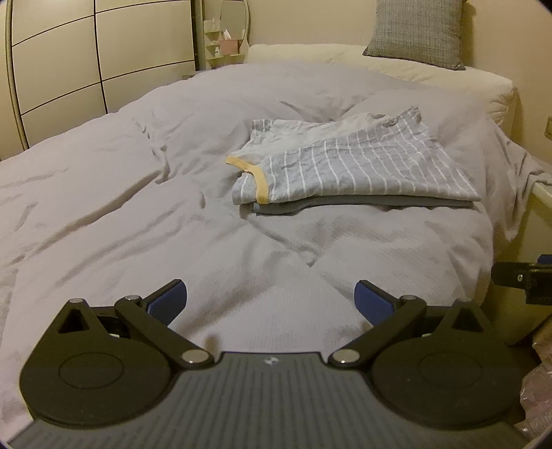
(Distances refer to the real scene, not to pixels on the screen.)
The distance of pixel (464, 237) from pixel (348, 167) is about 17.0 cm.
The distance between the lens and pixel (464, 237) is 23.4 cm.
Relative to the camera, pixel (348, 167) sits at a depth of 30.5 cm.
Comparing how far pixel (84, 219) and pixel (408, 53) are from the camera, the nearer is pixel (84, 219).
